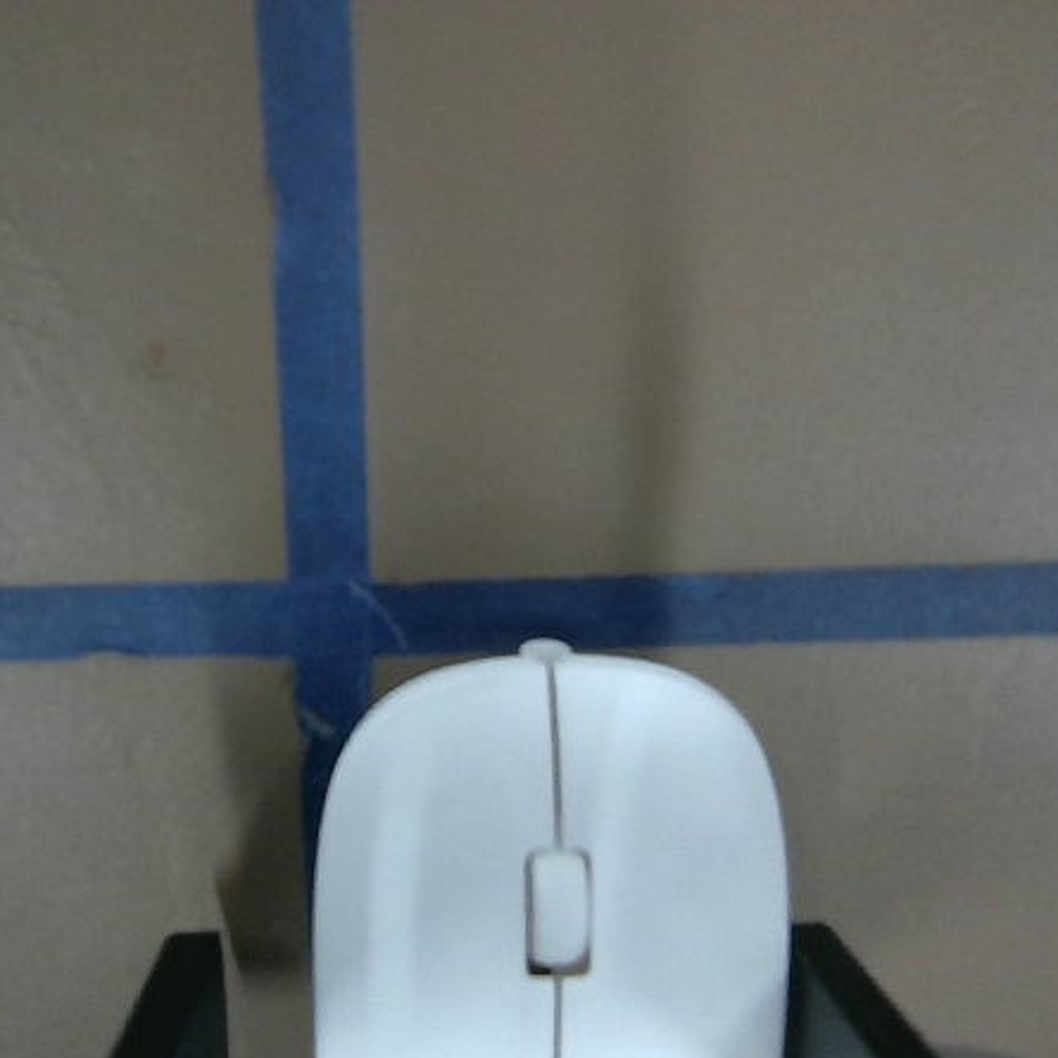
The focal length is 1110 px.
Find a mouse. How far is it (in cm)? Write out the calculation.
Location: (552, 926)
Edge pixels: (315, 890), (788, 890)
Size in the image = 788 - 315 = 473 px
True size ≈ 5.6 cm
Depth = focal length × true size / size in the image = 1110 × 5.6 / 473 = 13.1 cm
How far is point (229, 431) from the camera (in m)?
0.13
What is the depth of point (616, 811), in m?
0.13
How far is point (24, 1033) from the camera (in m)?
0.16
